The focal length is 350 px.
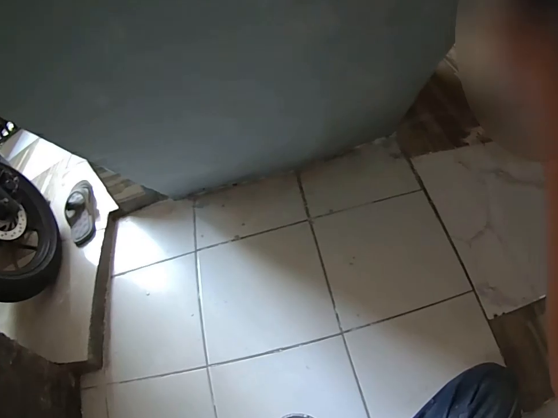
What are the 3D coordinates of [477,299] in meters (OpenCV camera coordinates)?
(0.417, 0.193, 0.644)

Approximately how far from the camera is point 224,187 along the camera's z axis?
0.99m

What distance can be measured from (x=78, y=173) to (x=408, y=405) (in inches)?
54.51

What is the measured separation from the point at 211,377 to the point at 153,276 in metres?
0.33

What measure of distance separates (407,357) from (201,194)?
2.273 feet

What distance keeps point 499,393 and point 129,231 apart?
3.299 feet

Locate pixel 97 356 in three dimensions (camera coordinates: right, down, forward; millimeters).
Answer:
(-479, 356, 752)

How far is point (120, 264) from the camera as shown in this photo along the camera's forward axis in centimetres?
93.9

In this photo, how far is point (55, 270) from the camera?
34.60 inches

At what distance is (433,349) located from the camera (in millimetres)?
610

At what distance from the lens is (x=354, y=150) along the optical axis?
1007 mm

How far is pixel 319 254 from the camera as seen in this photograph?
808 millimetres

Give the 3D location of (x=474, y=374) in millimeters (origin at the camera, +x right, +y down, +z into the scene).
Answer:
(269, 238, 403)

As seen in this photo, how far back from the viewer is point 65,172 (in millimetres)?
1260

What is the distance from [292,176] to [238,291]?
0.35 metres

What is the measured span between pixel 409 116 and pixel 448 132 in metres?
0.13

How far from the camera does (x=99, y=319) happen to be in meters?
0.81

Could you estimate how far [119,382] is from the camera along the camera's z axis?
727 mm
